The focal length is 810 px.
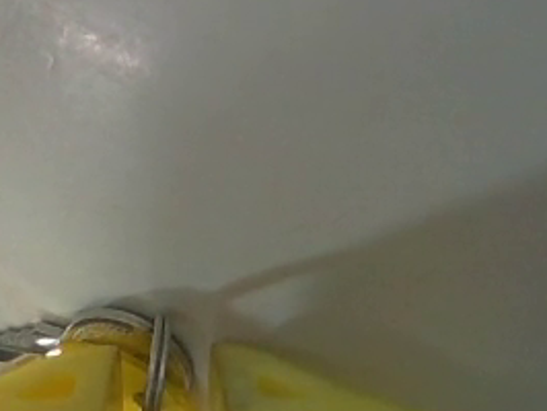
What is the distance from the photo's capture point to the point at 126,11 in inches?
2.98

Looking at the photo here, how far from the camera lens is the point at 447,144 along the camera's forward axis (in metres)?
0.08

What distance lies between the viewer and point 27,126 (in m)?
0.09

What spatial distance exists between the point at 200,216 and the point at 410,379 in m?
0.03

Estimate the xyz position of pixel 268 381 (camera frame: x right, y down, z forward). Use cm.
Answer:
(-0.1, 1.7, 8.5)

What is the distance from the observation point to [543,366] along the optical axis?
8.7cm

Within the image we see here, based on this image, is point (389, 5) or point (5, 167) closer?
point (389, 5)

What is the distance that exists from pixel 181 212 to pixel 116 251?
1.1 cm

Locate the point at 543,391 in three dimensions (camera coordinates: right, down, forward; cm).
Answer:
(2.7, 1.8, 8.8)

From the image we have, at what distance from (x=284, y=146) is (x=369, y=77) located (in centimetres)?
1.1

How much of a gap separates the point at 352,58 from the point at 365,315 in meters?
0.03

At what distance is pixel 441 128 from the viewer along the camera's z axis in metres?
0.07

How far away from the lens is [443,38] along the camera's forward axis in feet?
0.23

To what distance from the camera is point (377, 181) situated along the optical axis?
0.08m

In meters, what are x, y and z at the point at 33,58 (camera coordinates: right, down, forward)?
(-0.025, -0.015, 0.081)

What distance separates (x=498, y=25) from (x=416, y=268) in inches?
1.04

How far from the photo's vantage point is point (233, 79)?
0.08 metres

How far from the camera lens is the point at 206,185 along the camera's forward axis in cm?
8.5
